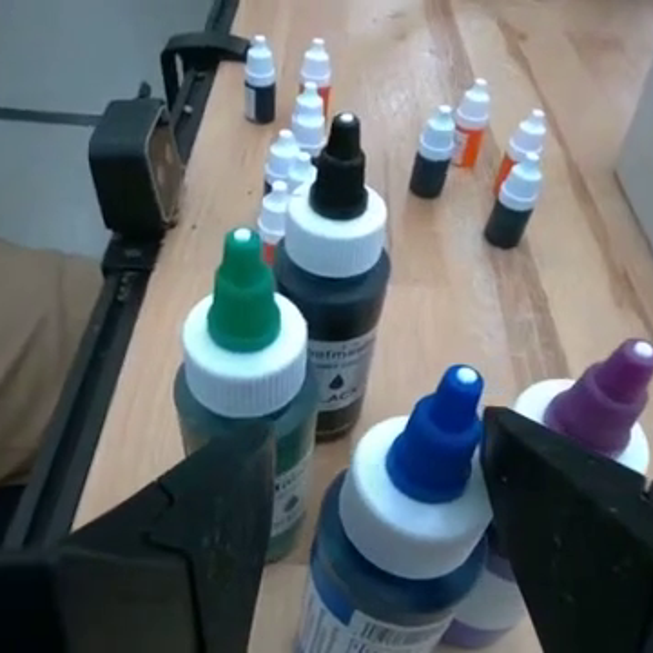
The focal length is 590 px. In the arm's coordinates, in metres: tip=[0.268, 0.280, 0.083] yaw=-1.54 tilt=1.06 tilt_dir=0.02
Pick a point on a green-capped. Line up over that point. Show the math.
Green-capped: pixel (242, 314)
Spot straight below the gripper: (381, 434)
Offset right in the image: about -0.027 m
Offset up in the image: about 0.021 m
Image right, in the arm's axes = (cos(yaw), sin(yaw)) = (cos(-1.54), sin(-1.54)) = (0.031, -1.000)
Image up, in the arm's axes = (-sin(yaw), cos(yaw)) = (1.000, 0.031)
Move = offset right * image right + offset up * image up = -0.027 * (0.031, -1.000) + 0.021 * (1.000, 0.031) = (0.020, 0.028) m
New position = tip + move = (0.268, 0.280) + (0.020, 0.028) = (0.288, 0.308) m
Length of the move = sqrt(0.020^2 + 0.028^2) = 0.034 m
Lined up before the move (within 0.02 m)? 0.034 >= 0.02, so no
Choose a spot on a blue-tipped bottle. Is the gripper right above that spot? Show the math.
Blue-tipped bottle: pixel (399, 545)
Spot straight below the gripper: (381, 434)
Offset right in the image: about 0.001 m
Offset up in the image: about -0.020 m
Image right, in the arm's axes = (cos(yaw), sin(yaw)) = (cos(-1.54), sin(-1.54)) = (0.031, -1.000)
Image up, in the arm's axes = (-sin(yaw), cos(yaw)) = (1.000, 0.031)
Move = offset right * image right + offset up * image up = 0.001 * (0.031, -1.000) + (-0.020) * (1.000, 0.031) = (-0.020, -0.002) m
New position = tip + move = (0.268, 0.280) + (-0.020, -0.002) = (0.248, 0.278) m
Length of the move = sqrt((-0.020)^2 + (-0.002)^2) = 0.02010 m
Lined up (within 0.02 m)? 0.02010 >= 0.02, so no
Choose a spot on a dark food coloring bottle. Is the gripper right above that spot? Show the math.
Dark food coloring bottle: pixel (331, 263)
Spot straight below the gripper: (381, 434)
Offset right in the image: about -0.009 m
Offset up in the image: about 0.058 m
Image right, in the arm's axes = (cos(yaw), sin(yaw)) = (cos(-1.54), sin(-1.54)) = (0.031, -1.000)
Image up, in the arm's axes = (-sin(yaw), cos(yaw)) = (1.000, 0.031)
Move = offset right * image right + offset up * image up = -0.009 * (0.031, -1.000) + 0.058 * (1.000, 0.031) = (0.058, 0.011) m
New position = tip + move = (0.268, 0.280) + (0.058, 0.011) = (0.326, 0.291) m
Length of the move = sqrt(0.058^2 + 0.011^2) = 0.059 m
Lined up (within 0.02 m)? 0.059 >= 0.02, so no
